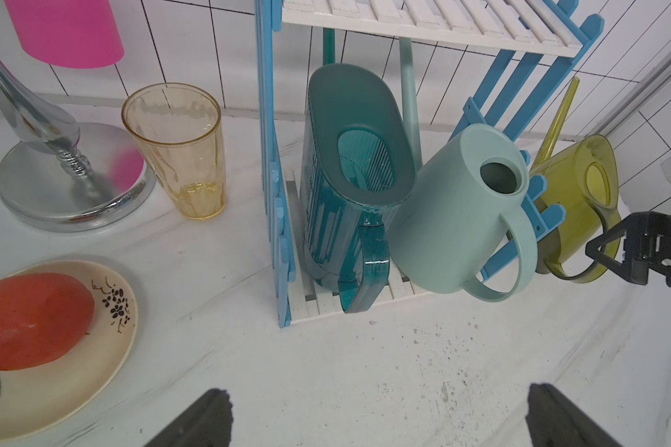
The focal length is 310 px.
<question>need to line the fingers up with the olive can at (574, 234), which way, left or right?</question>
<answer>right</answer>
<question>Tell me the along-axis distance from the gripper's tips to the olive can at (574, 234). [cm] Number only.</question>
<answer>27.8</answer>
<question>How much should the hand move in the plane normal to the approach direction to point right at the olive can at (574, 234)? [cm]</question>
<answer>right by 26.3 and down by 9.8</answer>
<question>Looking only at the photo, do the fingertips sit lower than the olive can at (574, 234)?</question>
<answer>yes</answer>
